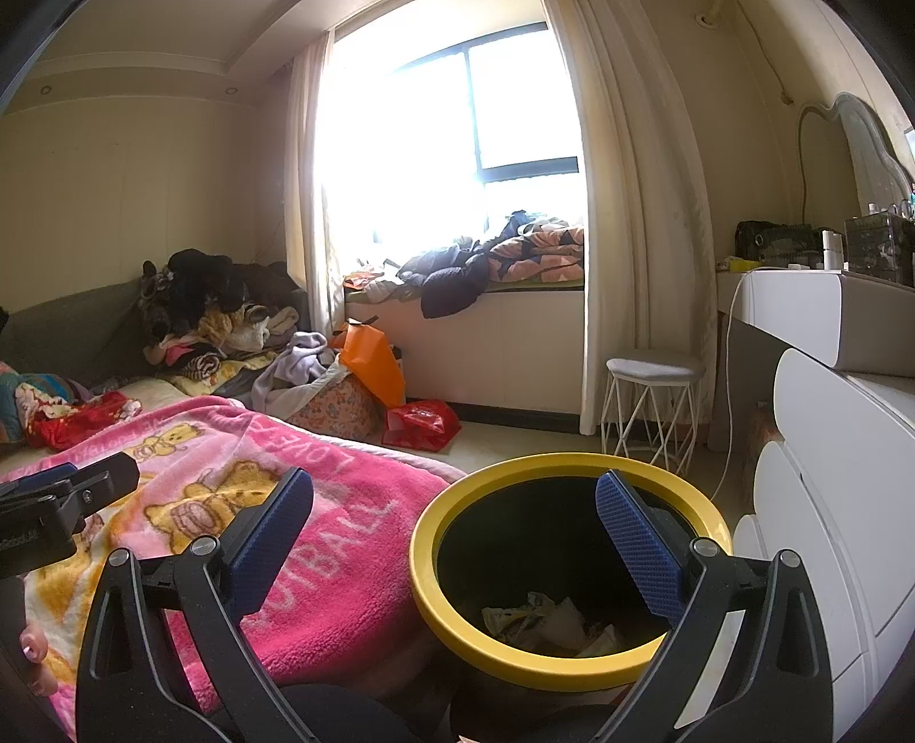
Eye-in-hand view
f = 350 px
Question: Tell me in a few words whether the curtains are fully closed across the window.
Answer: No, they are open.

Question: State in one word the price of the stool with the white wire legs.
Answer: Unknown

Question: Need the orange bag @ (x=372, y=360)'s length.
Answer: 0.41 meters

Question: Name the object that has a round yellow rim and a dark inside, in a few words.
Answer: a trash can

